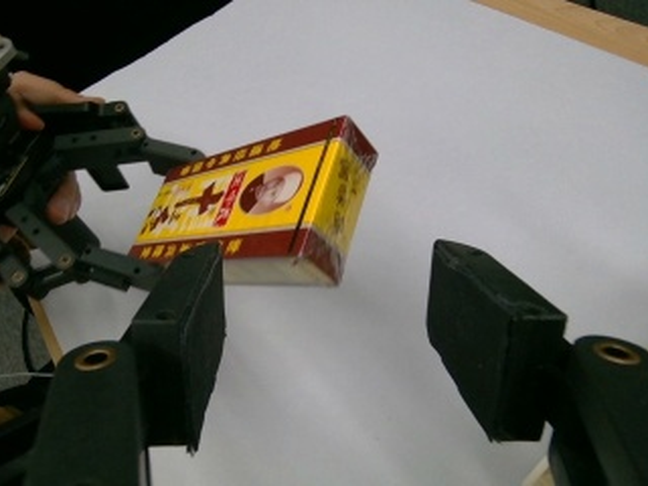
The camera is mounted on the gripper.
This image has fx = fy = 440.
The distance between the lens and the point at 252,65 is 46.8 centimeters.
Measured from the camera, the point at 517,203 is 33.1 centimeters away.
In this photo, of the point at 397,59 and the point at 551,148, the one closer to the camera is the point at 551,148.
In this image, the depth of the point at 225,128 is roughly 42.1 centimeters.
